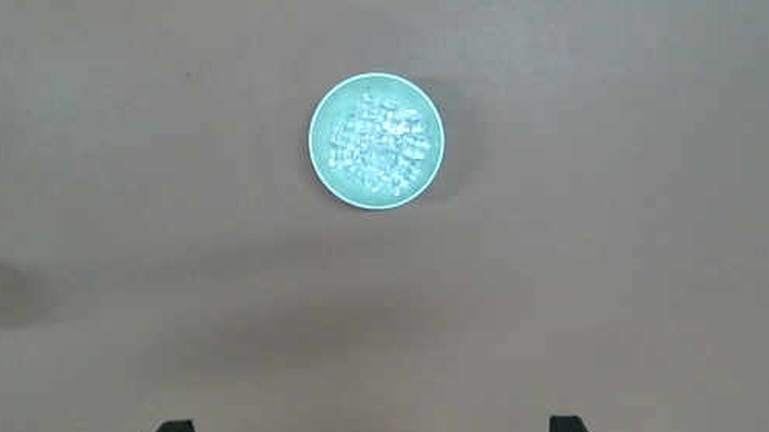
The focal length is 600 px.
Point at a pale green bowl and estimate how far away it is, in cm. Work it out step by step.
Position in the image: (342, 99)
Endpoints: (376, 73), (376, 209)
Apparent size = 209 - 73 = 136 px
Real size ≈ 13.6 cm
Depth = focal length · real size / apparent size = 600 · 13.6 / 136 = 60.0 cm
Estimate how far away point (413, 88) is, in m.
0.589
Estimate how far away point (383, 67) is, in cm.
63.3
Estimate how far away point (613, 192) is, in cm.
64.8
